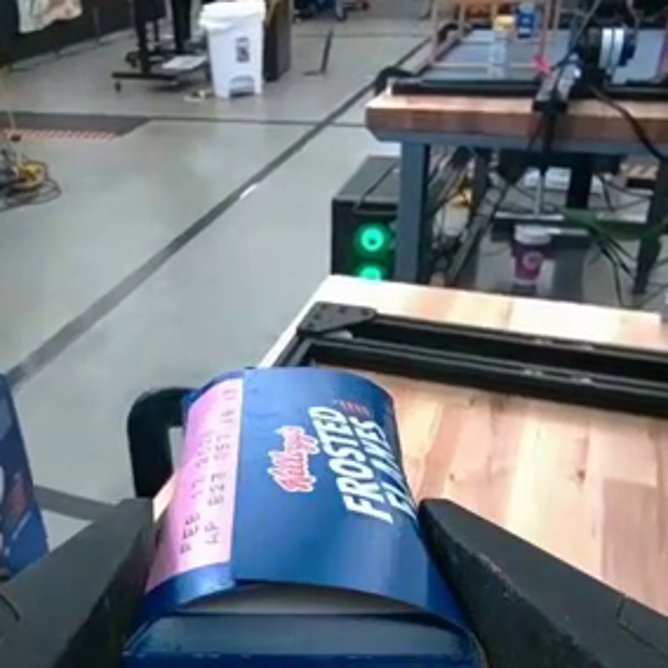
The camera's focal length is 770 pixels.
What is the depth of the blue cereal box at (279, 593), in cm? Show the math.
Real size ≈ 3.5 cm
Edge pixels: (144, 593), (452, 593)
Apparent size = 452 − 144 = 308 px
Distance = focal length × real size / apparent size = 770 × 3.5 / 308 = 8.8 cm
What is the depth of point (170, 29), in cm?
646.0
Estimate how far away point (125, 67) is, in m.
6.40
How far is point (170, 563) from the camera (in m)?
0.09
